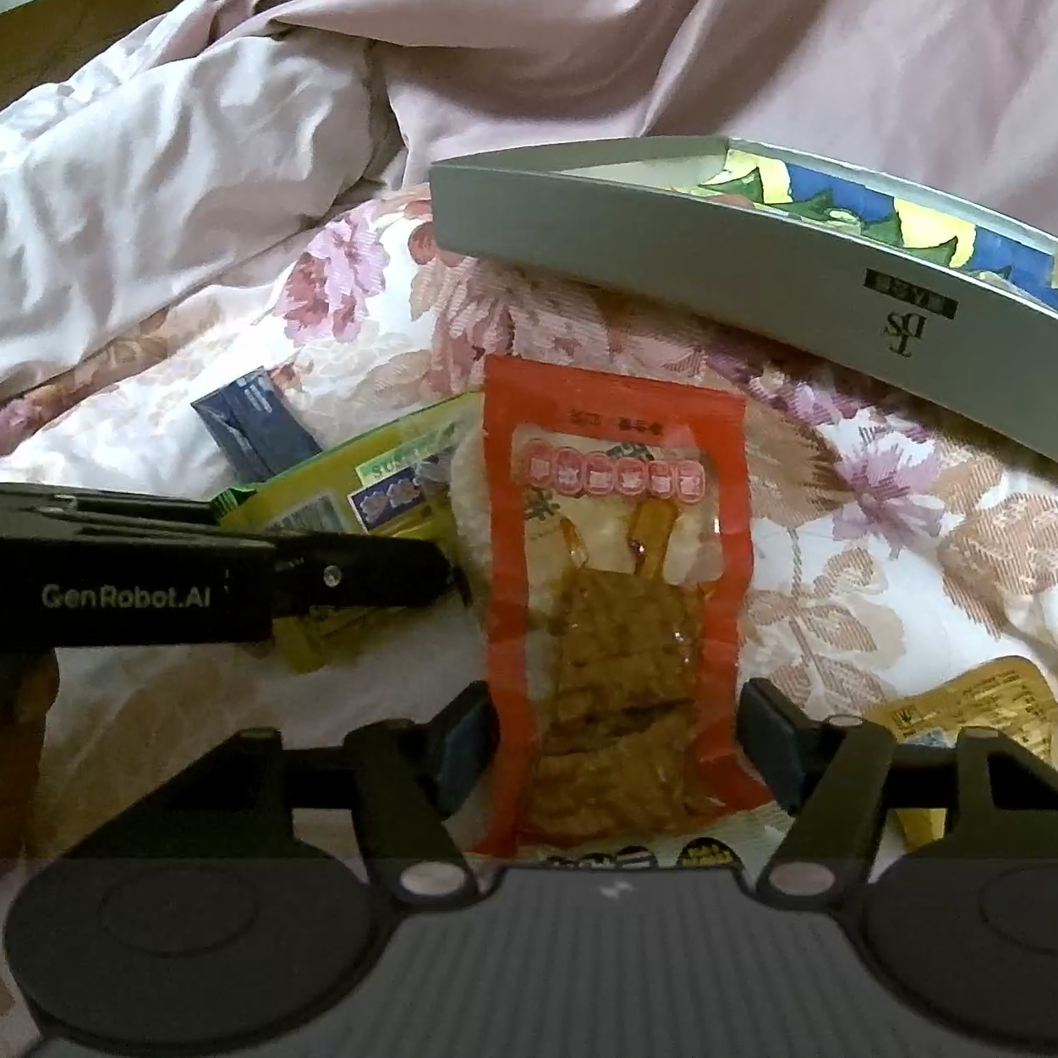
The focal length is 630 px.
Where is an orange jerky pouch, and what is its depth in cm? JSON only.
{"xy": [617, 483], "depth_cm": 14.7}
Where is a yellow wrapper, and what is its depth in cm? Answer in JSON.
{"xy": [1007, 697], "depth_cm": 14.8}
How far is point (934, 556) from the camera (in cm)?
16.9
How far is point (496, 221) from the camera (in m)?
0.197
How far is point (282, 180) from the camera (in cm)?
32.8
